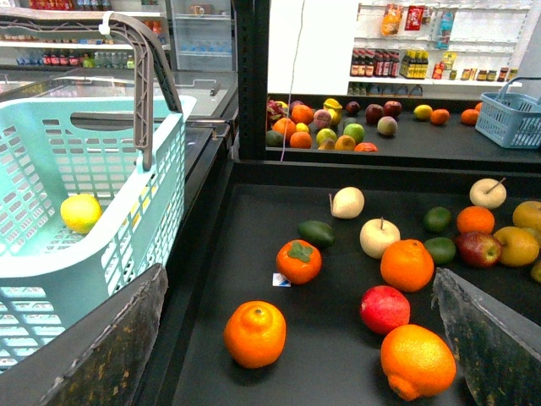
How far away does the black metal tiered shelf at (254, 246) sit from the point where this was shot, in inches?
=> About 29.3 inches
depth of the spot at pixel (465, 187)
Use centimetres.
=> About 96.1 centimetres
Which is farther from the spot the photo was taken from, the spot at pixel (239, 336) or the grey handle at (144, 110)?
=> The spot at pixel (239, 336)
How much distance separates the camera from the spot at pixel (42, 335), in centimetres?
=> About 23.8 centimetres
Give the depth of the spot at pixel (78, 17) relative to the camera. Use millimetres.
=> About 279 millimetres
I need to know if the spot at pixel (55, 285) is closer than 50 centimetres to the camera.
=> Yes
